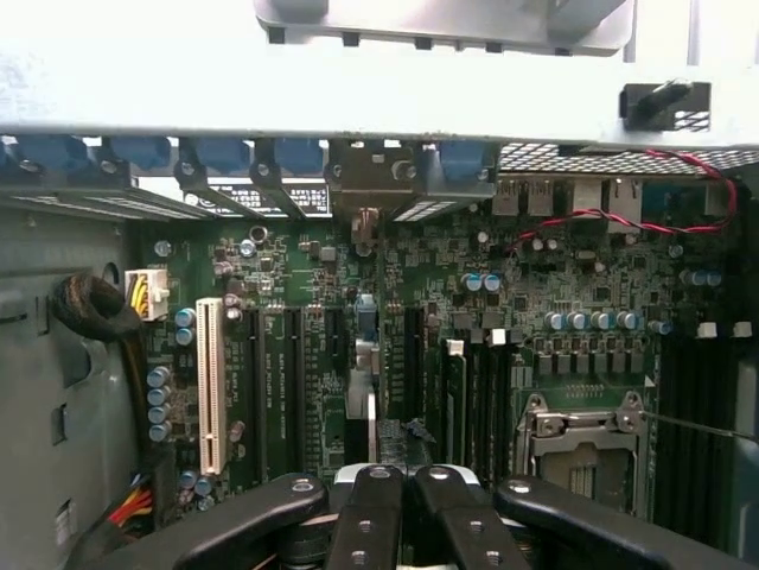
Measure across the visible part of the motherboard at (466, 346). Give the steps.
Physical size ≈ 27.4 cm
Endpoints: (147, 342), (661, 349)
Size in pixels = √((661 - 147)² + (349 - 342)²) = 514 px
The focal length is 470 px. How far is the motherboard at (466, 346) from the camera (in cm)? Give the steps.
Distance from the camera = focal length × physical size / size in pixels = 470 × 27.4 / 514 = 25.1 cm
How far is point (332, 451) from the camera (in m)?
0.24
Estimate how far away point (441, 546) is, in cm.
8.4
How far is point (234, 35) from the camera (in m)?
0.24
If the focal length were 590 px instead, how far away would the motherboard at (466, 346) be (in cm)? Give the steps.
Distance from the camera = focal length × physical size / size in pixels = 590 × 27.4 / 514 = 31.5 cm
